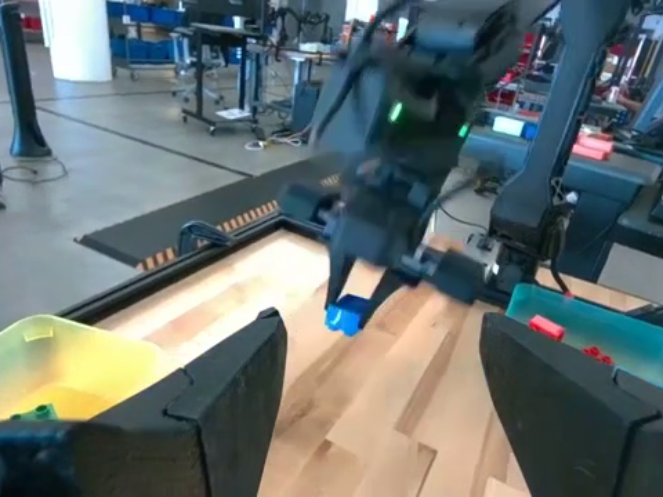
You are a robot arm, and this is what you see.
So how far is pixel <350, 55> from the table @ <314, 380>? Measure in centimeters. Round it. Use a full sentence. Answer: The table @ <314, 380> lies at a distance from pixel <350, 55> of about 29 centimeters.
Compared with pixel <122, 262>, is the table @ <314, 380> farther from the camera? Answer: no
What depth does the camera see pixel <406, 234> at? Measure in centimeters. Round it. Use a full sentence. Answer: Pixel <406, 234> has a depth from the camera of 33 centimeters.
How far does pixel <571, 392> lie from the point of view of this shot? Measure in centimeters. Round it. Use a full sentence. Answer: The distance between the lens and pixel <571, 392> is 7 centimeters.
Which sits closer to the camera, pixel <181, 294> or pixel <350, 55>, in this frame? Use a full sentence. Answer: From the camera's viewpoint, the closer of pixel <181, 294> and pixel <350, 55> is pixel <350, 55>.
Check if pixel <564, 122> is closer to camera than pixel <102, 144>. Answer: yes
